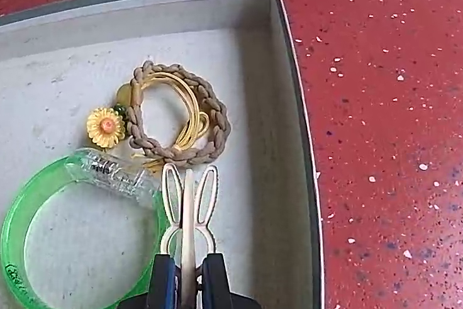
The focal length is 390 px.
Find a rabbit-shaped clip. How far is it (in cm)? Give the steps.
Position in the image: (189, 207)
Edge pixels: (162, 237), (214, 239)
Span in the image = √((214 - 162)² + (239 - 237)²) = 52 px
Actual span ≈ 2.0 cm
Distance = focal length · actual span / span in the image = 390 · 2.0 / 52 = 15.0 cm
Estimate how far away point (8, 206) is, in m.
0.176
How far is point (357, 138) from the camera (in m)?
0.165
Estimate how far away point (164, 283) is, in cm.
10.0
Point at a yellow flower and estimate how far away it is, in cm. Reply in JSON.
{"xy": [105, 128], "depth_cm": 17.3}
